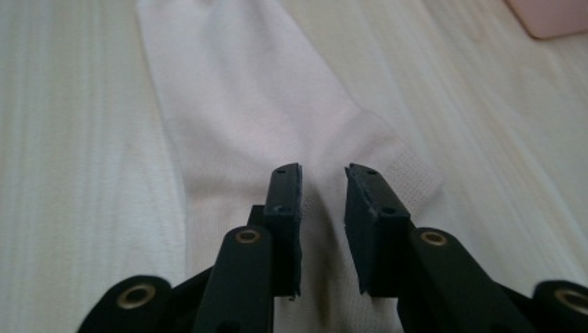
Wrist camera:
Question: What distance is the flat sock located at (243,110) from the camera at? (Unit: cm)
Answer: Roughly 12.9cm.

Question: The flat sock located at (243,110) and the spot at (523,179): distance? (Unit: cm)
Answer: Roughly 11.7cm.

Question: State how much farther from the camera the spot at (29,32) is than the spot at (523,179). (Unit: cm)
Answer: Roughly 2.5cm.

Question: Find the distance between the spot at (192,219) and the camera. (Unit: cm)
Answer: Roughly 11.1cm.

